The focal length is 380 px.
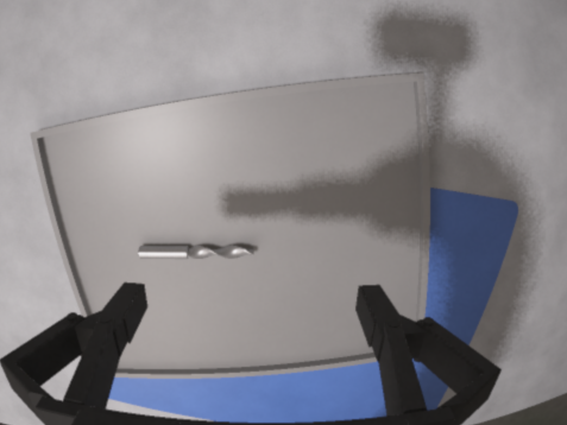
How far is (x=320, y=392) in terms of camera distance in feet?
1.127

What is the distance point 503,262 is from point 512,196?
0.204 feet

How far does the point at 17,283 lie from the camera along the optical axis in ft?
0.987

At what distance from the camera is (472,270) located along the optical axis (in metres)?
0.306

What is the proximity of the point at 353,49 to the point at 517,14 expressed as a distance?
0.149 metres

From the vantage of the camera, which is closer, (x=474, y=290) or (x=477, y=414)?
(x=474, y=290)

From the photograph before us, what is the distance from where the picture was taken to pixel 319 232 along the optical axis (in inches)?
11.26

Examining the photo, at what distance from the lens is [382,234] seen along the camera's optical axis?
288mm

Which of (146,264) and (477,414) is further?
(477,414)

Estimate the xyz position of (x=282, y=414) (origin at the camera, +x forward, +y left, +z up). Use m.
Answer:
(0.353, -0.002, -0.208)

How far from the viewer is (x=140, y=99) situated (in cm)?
25.3

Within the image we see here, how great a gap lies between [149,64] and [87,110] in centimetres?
6.1

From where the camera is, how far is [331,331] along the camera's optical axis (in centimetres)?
31.6

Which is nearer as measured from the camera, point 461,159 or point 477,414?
point 461,159

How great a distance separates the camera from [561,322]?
1.102 feet

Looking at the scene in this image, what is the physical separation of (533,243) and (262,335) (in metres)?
0.261

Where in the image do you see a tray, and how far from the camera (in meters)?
(258,189), 0.274 meters

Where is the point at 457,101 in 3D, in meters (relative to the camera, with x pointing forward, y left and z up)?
(0.261, -0.133, 0.082)
